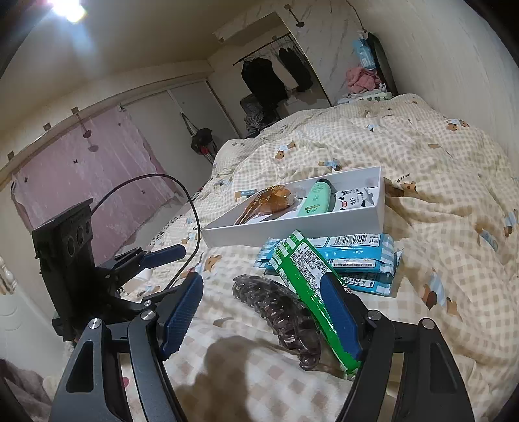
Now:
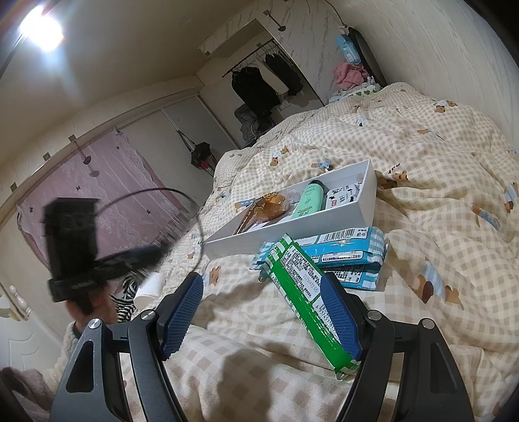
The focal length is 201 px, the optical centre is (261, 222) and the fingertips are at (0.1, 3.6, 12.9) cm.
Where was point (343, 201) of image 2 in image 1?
[355, 204]
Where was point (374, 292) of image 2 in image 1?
[387, 298]
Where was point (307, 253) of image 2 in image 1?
[320, 253]
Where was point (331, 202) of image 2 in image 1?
[340, 203]
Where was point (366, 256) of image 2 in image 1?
[379, 265]
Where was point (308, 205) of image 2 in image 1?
[316, 203]
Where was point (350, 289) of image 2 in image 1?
[362, 292]
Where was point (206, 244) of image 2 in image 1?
[204, 231]
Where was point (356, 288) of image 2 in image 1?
[369, 293]
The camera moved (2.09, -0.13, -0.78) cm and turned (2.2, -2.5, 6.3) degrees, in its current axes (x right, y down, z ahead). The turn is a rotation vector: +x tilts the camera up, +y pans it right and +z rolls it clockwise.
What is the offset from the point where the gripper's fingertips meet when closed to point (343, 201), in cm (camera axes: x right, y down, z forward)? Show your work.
Match in image 1: (355, 204)
Lens distortion: too large to triangulate
Estimated depth ≈ 22.7 cm
Right of the camera ≈ 9.9 cm
Down from the camera ≈ -2.5 cm
From the fingertips = (right, down, depth) − fingertips = (9.9, -2.5, 22.7) − (0.1, 3.6, 12.9) = (9.8, -6.1, 9.8) cm
Between the fingers? no
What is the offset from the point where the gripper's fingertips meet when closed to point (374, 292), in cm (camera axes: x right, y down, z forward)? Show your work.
Match in image 1: (387, 298)
Lens distortion: too large to triangulate
Estimated depth ≈ 11.2 cm
Right of the camera ≈ 7.5 cm
Down from the camera ≈ 4.7 cm
From the fingertips = (right, down, depth) − fingertips = (7.5, 4.7, 11.2) − (0.1, 3.6, 12.9) = (7.4, 1.1, -1.7) cm
Between the fingers? no
